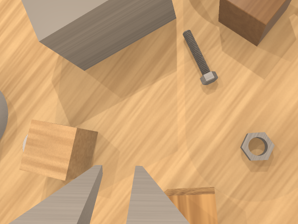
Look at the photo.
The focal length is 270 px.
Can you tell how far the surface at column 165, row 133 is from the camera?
177 mm
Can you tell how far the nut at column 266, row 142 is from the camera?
156 mm
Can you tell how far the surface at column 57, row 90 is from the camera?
200 mm
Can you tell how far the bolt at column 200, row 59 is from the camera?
172 mm
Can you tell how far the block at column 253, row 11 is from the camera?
145 mm
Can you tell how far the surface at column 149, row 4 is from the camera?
159 mm
